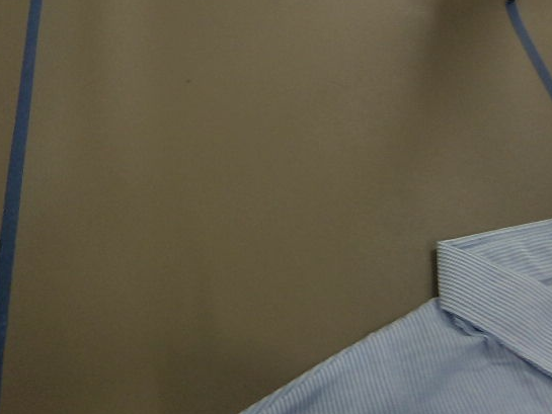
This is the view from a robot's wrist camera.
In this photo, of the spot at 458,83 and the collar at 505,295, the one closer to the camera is the collar at 505,295.
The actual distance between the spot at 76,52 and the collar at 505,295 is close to 0.324 m.
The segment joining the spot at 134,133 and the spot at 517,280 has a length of 0.244 m.
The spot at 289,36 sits 0.346 m from the camera.
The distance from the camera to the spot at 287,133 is 0.304 m.
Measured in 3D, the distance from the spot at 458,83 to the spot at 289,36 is 0.123 m.
